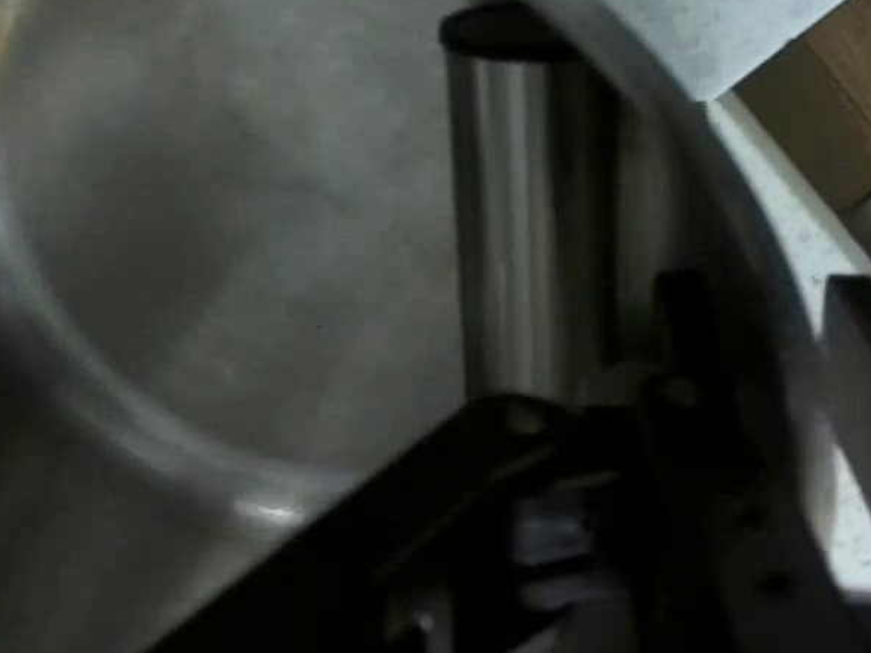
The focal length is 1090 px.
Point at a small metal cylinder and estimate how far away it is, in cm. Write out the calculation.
Pixel: (531, 102)
Edge pixels: (455, 208), (611, 197)
Apparent span = √((611 - 455)² + (208 - 197)²) = 156 px
Real span ≈ 2.7 cm
Depth = focal length × real span / apparent span = 1090 × 2.7 / 156 = 18.9 cm
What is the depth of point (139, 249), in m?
0.24
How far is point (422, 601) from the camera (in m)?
0.10
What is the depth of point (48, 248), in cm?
23.6
